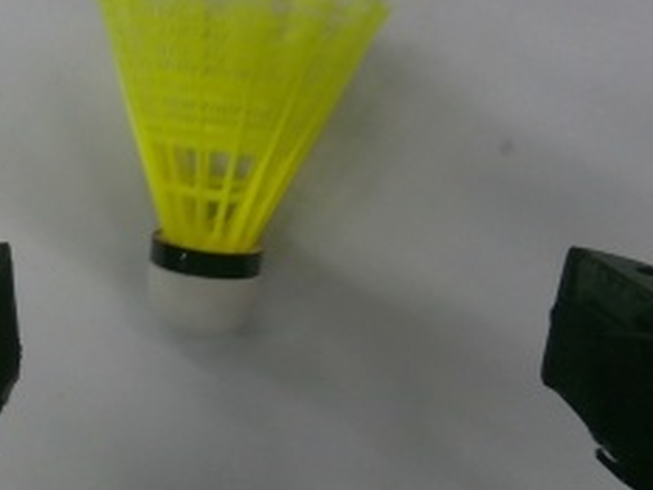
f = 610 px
Query: please estimate depth for the surface at (x=446, y=88)
Result: 0.171 metres
Query: Depth of the surface at (x=133, y=85) from the viewer?
Result: 0.120 metres
Query: What's the distance from my viewpoint to the surface at (x=341, y=198)?
Result: 0.165 metres
